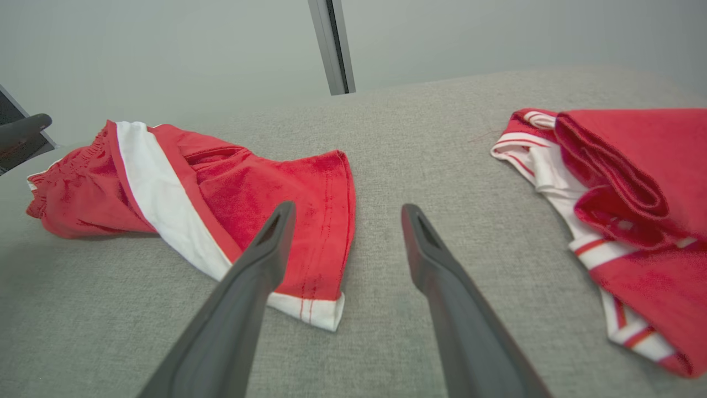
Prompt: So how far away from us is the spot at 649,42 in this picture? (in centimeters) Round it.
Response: 54 cm

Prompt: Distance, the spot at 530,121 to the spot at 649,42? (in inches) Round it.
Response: 26 in

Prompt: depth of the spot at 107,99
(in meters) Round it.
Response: 0.73 m

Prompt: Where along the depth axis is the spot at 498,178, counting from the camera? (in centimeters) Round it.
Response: 19 cm

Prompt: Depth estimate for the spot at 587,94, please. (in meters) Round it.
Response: 0.27 m

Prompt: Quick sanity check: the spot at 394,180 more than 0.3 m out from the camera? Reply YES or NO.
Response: NO

